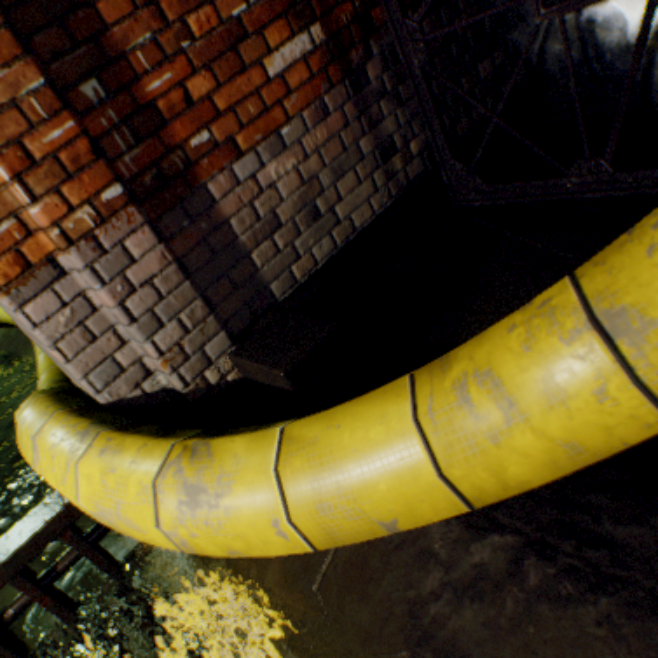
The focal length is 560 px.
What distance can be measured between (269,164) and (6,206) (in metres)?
1.16

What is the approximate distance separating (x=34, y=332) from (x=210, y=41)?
1.44 m

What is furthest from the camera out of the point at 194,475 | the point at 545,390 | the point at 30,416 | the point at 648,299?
the point at 30,416

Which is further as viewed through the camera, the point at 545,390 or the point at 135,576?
the point at 135,576

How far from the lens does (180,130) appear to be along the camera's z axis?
2561mm

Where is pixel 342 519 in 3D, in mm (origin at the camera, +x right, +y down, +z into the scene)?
(38, 516, 1438)

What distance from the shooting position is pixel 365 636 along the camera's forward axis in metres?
1.87

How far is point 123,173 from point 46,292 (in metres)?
0.58

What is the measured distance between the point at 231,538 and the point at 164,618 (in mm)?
1313

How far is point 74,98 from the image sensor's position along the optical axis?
7.57ft

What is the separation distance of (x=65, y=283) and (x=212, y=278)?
0.63 meters

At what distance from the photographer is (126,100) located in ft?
7.95

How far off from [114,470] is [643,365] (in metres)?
1.64

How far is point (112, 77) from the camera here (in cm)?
238

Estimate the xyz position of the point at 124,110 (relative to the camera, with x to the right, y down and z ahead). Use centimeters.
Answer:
(-82, -85, 242)

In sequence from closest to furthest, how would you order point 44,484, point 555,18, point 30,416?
1. point 555,18
2. point 30,416
3. point 44,484

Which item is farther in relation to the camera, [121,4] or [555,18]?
[121,4]

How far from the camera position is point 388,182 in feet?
10.8

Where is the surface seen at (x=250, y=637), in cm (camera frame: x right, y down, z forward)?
(-33, 131, 218)

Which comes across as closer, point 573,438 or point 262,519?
point 573,438

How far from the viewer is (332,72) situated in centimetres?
299

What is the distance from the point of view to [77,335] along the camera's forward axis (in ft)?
7.95

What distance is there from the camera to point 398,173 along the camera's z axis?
332 centimetres
